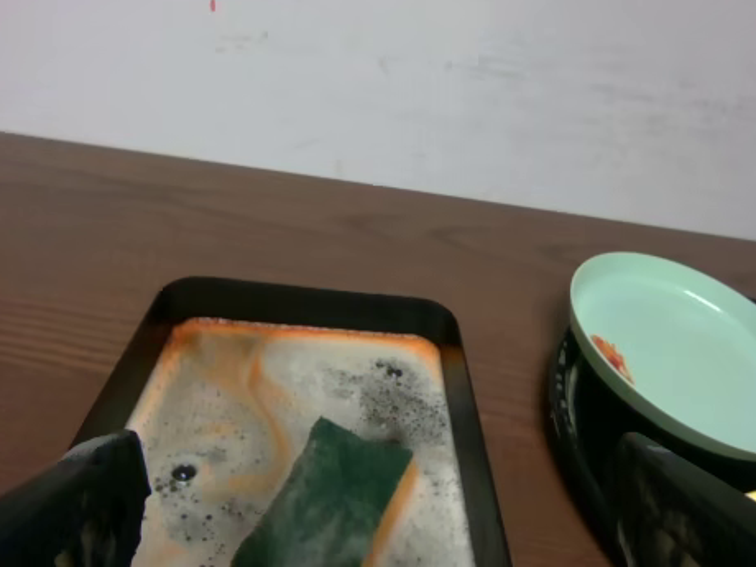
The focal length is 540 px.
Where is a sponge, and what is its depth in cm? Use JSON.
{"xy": [316, 528], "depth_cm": 22.2}
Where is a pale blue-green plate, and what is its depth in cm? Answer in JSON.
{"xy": [710, 368], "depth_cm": 37.4}
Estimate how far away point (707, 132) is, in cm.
56.0
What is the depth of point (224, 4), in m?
0.516
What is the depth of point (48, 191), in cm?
49.9
